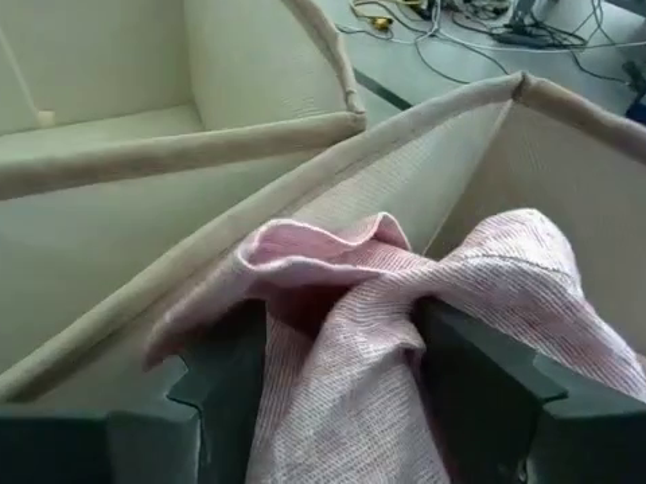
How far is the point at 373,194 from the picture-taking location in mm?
140

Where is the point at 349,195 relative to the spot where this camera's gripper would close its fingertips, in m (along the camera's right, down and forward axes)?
(0.004, -0.033, 0.022)

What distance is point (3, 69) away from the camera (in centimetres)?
31.8

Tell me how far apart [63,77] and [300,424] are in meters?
0.38

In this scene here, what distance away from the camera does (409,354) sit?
0.09 meters

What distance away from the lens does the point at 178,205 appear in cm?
13.2

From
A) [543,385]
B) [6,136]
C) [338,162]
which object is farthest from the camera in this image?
[6,136]

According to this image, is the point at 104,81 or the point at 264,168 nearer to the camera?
the point at 264,168

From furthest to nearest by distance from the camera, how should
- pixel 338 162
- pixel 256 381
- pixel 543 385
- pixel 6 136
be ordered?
pixel 6 136
pixel 338 162
pixel 256 381
pixel 543 385

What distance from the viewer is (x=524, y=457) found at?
66mm

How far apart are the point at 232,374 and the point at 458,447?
0.05m

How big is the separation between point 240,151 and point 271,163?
0.038 ft

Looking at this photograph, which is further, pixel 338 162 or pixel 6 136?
pixel 6 136

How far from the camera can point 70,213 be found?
0.12m

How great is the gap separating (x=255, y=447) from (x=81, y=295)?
9.1 cm

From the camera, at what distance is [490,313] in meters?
0.09

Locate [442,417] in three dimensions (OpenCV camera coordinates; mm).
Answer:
(25, 36, 92)

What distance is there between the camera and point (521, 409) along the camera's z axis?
0.07 m

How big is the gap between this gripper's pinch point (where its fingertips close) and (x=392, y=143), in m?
0.06

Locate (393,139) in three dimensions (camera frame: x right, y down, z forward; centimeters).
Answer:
(2.2, -3.2, 13.7)

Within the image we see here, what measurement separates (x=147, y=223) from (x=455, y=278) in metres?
0.09

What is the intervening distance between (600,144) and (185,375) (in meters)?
0.18

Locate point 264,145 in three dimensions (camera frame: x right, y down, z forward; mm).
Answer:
(-18, -29, 131)

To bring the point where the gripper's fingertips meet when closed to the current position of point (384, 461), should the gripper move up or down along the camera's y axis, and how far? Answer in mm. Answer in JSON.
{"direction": "down", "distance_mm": 22}

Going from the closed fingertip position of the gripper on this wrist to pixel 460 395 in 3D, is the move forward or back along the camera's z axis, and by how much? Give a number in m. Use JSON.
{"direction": "back", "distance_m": 0.025}

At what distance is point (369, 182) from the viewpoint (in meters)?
0.14
